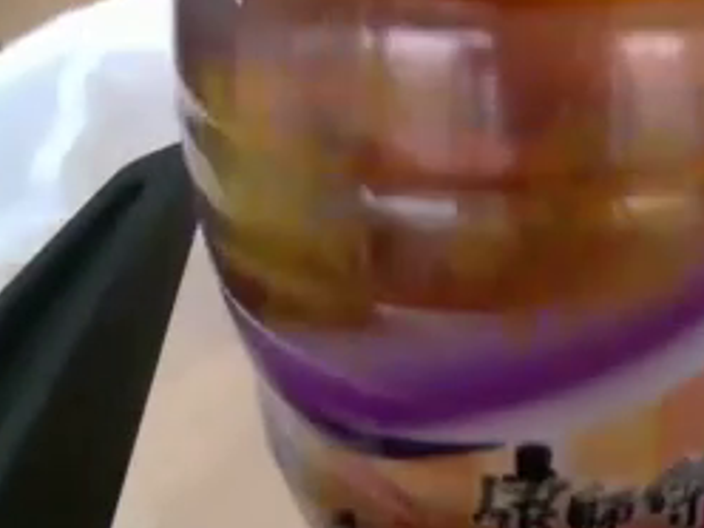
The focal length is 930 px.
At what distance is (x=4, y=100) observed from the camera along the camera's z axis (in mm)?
157

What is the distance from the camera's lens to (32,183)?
0.160 m

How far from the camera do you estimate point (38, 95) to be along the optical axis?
0.160 metres

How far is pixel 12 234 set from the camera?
158 mm

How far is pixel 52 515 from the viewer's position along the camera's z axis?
3.38 inches
